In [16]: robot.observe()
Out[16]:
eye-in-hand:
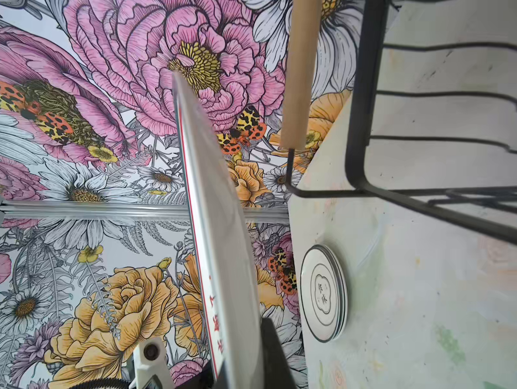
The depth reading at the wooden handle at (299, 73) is 14.8 cm.
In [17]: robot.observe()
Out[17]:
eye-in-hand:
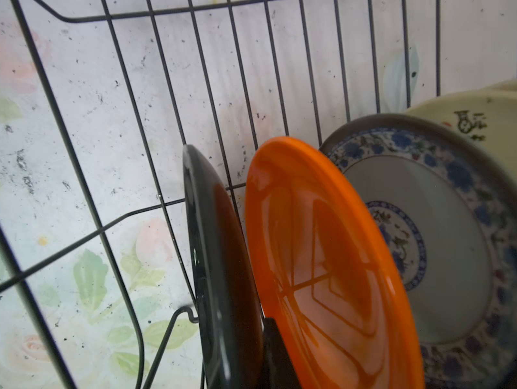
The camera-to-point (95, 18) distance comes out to 16.0 cm.
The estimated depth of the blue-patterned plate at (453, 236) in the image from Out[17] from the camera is 10.4 cm.
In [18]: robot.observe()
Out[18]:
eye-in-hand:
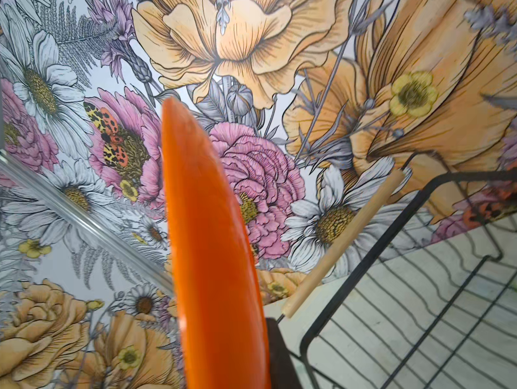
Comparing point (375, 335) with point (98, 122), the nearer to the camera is point (375, 335).
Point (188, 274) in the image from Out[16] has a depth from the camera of 69.5 cm.
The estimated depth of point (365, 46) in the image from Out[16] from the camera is 14.8 cm.
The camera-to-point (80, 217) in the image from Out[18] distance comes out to 72.1 cm.
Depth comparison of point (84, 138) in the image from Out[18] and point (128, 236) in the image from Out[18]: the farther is point (128, 236) in the image from Out[18].
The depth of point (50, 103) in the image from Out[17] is 16.2 cm.
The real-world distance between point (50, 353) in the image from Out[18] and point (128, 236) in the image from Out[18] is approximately 33.5 cm.
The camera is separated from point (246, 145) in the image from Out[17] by 19.0 cm.
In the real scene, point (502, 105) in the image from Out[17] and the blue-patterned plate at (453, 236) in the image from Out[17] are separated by 6.5 cm, point to point.
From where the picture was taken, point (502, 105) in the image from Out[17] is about 11.1 cm away.
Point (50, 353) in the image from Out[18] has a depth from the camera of 53.2 cm.
